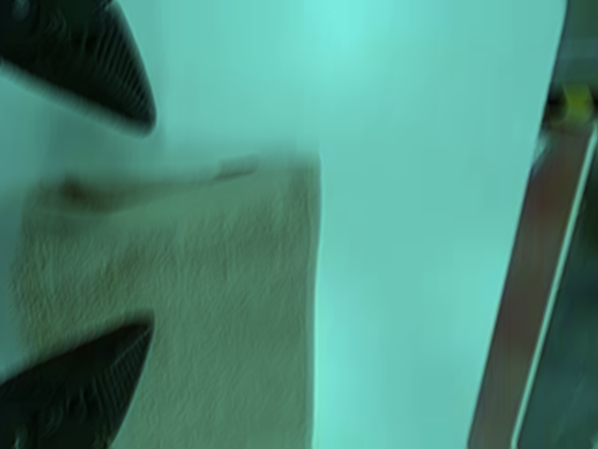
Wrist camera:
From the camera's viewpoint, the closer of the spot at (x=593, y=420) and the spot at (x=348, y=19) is the spot at (x=348, y=19).
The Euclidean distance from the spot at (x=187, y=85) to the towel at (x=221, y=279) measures 10.9 cm.
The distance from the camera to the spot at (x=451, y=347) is 41.6 cm.
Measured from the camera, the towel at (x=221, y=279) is 23.8 cm away.
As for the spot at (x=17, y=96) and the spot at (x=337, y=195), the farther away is the spot at (x=337, y=195).
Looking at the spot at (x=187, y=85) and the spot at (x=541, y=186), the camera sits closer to the spot at (x=187, y=85).
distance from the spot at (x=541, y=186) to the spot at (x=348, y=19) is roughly 231.8 cm
